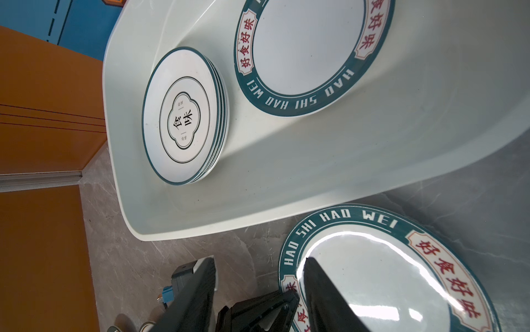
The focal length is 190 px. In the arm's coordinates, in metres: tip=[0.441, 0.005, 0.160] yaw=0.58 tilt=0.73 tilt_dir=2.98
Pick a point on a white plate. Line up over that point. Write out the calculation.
White plate: pixel (403, 281)
Where the gripper would land: (322, 210)
Gap right in the image ≈ 0.071 m
Gap up in the image ≈ -0.058 m
Image right, in the arm's axes = (cos(yaw), sin(yaw)) = (cos(0.58), sin(0.58)) = (0.836, 0.548)
Image up, in the arm's axes = (-sin(yaw), cos(yaw)) = (-0.548, 0.836)
Move = gap right × image right + gap up × image up = 0.071 × (0.836, 0.548) + (-0.058) × (-0.548, 0.836) = (0.091, -0.010) m
New position = tip + move = (0.441, 0.005) + (0.091, -0.010) = (0.532, -0.005) m
Distance to move = √(0.091² + (-0.010)²) = 0.092 m
Lined up before the move (within 0.02 m)? 0.092 ≥ 0.02, so no
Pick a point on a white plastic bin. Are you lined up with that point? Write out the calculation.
White plastic bin: pixel (437, 105)
Where the gripper would land: (322, 210)
Gap right in the image ≈ 0.094 m
Gap up in the image ≈ 0.094 m
Image right, in the arm's axes = (cos(yaw), sin(yaw)) = (cos(0.58), sin(0.58)) = (0.836, 0.548)
Image up, in the arm's axes = (-sin(yaw), cos(yaw)) = (-0.548, 0.836)
Move = gap right × image right + gap up × image up = 0.094 × (0.836, 0.548) + 0.094 × (-0.548, 0.836) = (0.027, 0.130) m
New position = tip + move = (0.441, 0.005) + (0.027, 0.130) = (0.468, 0.135) m
Distance to move = √(0.027² + 0.130²) = 0.133 m
Lined up (within 0.02 m)? 0.133 ≥ 0.02, so no
